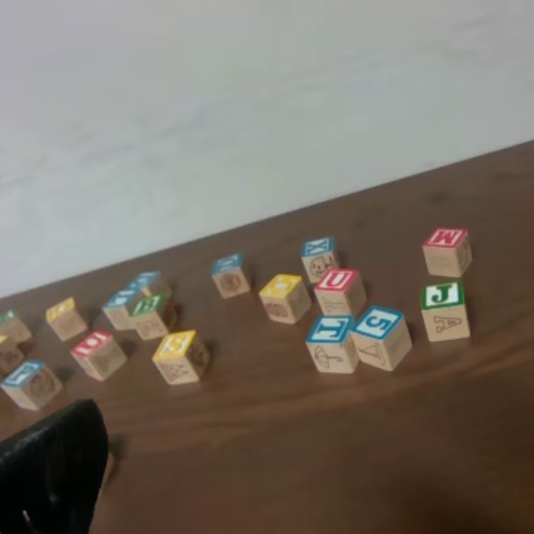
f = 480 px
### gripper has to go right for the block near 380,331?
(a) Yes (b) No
(a) Yes

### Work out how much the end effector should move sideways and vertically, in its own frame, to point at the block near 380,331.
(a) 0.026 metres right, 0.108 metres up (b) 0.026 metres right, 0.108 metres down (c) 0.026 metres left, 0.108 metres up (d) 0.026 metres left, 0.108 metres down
(b) 0.026 metres right, 0.108 metres down

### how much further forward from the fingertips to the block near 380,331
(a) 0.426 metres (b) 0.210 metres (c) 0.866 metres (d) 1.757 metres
(b) 0.210 metres

